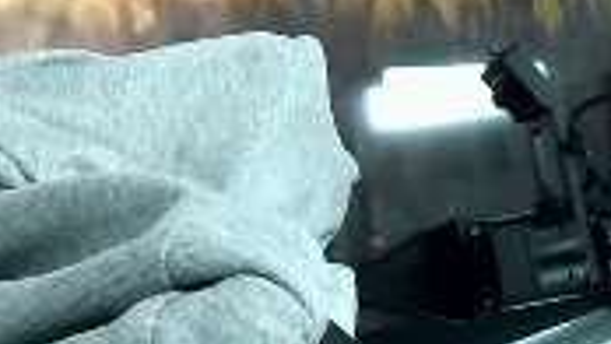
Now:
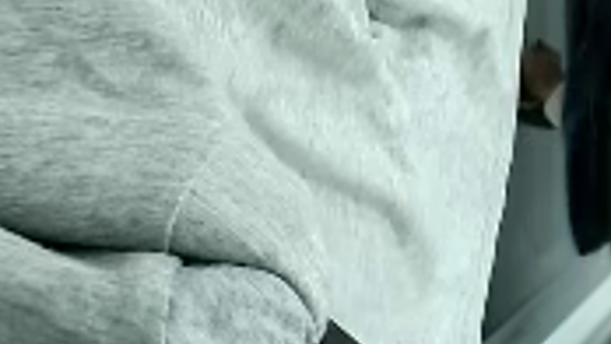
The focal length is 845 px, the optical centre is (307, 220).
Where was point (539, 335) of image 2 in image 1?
out of view
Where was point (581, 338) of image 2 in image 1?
out of view
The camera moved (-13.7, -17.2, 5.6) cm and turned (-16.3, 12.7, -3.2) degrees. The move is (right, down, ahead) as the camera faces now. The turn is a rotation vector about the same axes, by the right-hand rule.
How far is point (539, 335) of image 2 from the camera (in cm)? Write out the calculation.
In image 1: out of view, so can't triangulate
Estimated depth: about 65.8 cm
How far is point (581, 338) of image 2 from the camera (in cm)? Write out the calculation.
In image 1: out of view, so can't triangulate
Estimated depth: about 71.9 cm
